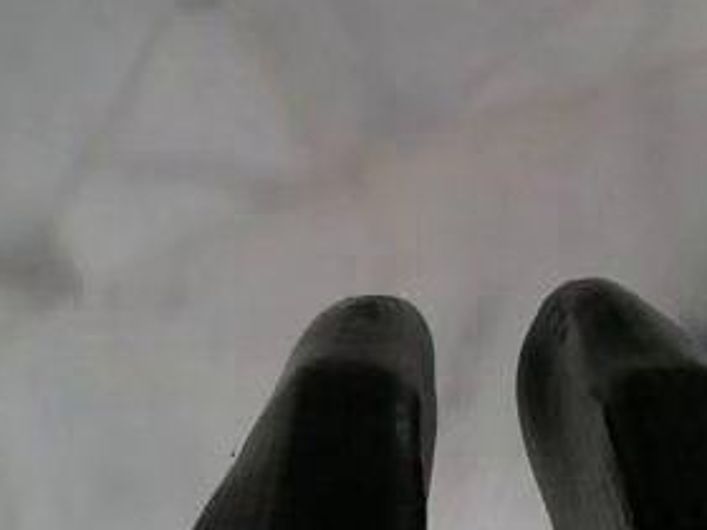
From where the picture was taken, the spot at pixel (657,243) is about 26 in away.
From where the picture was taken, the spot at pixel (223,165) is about 32 in away.
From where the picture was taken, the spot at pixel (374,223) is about 30 in away.
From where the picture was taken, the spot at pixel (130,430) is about 32 in away.
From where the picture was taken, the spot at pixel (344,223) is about 30 in away.
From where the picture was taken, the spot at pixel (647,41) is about 27 in away.
